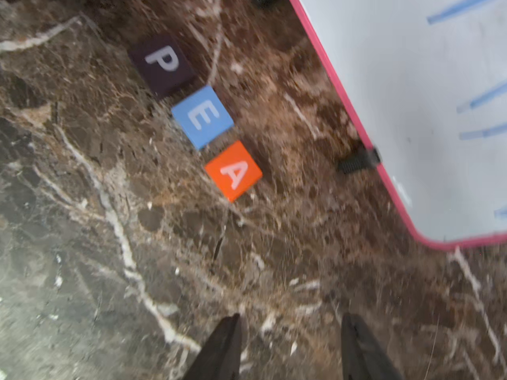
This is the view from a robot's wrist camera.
* **the block seen at [233, 171] left/right of gripper:** left
* **the block seen at [233, 171] depth along approach from the jaw tips:** 10.7 centimeters
* **wrist image vertical delta from the gripper axis to the block seen at [233, 171]:** up: 0.8 centimeters
